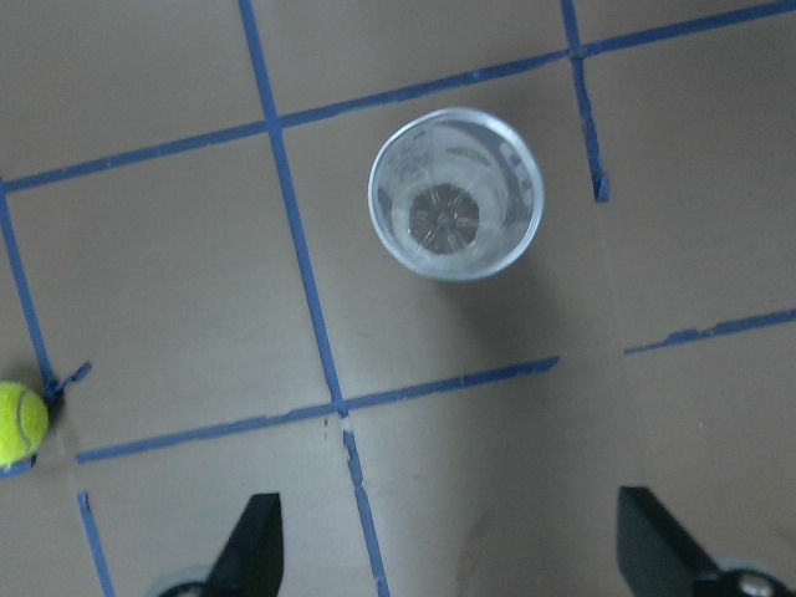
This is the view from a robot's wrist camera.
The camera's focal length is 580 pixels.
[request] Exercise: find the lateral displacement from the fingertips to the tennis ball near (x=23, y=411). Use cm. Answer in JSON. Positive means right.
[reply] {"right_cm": -31.0}
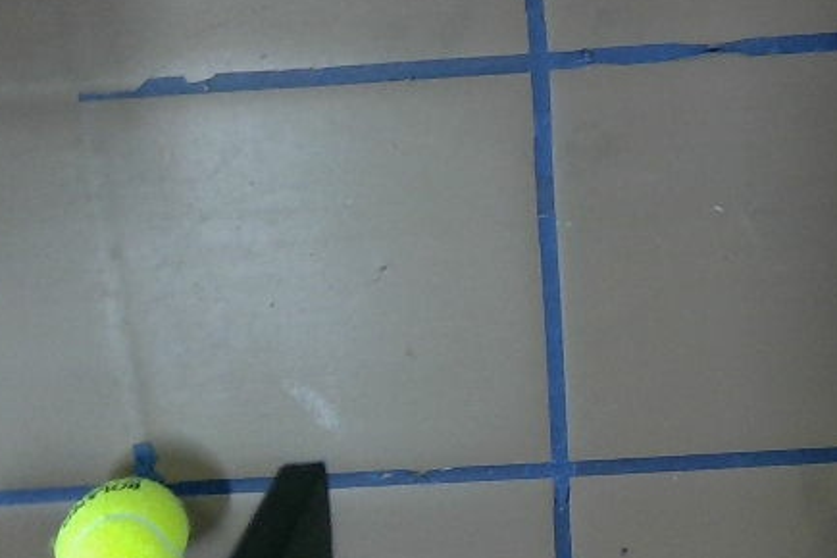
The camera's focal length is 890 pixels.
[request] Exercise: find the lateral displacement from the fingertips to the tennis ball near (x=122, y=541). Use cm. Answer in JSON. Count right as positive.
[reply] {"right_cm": -23.0}
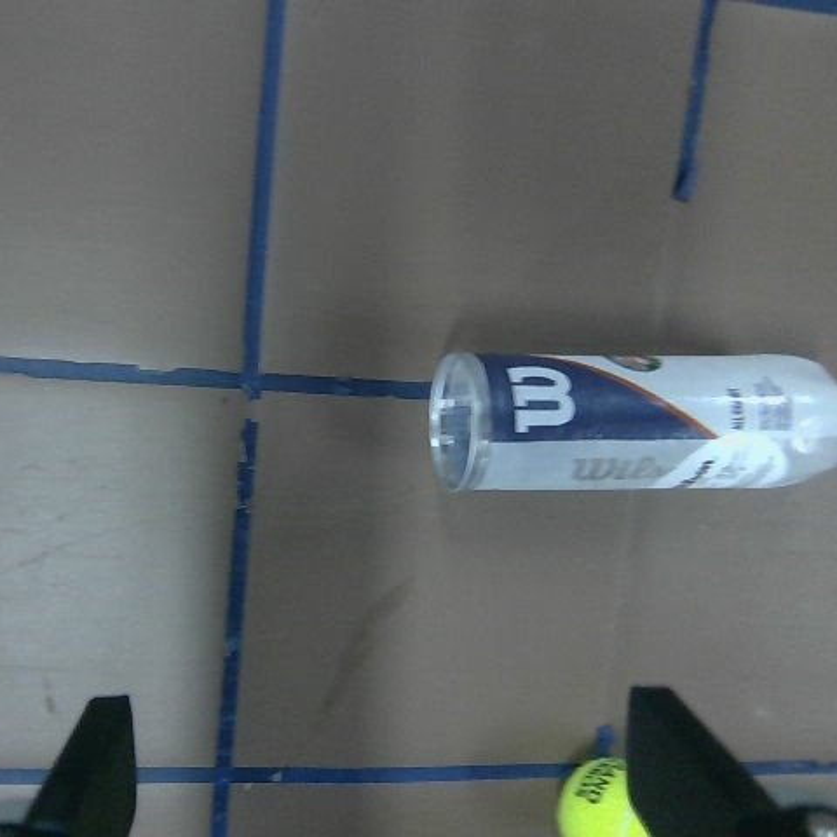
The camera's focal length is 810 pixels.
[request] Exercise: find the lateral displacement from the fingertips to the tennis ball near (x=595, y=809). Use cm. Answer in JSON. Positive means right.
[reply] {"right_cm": 15.0}
